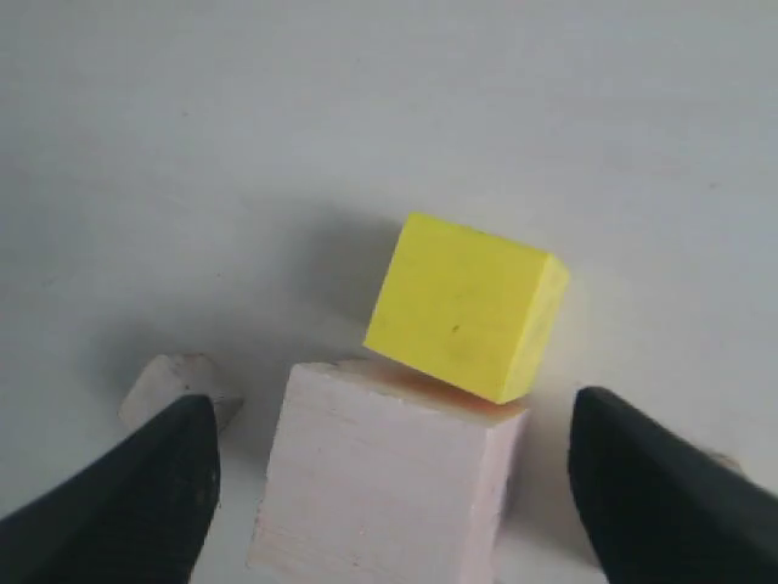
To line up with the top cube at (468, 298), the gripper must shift right.
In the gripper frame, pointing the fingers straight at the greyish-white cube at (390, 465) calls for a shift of 0.1 cm right and 6.4 cm down.
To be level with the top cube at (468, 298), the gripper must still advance 10.6 cm.
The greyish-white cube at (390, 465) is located 9.6 cm from the end effector's fingertips.
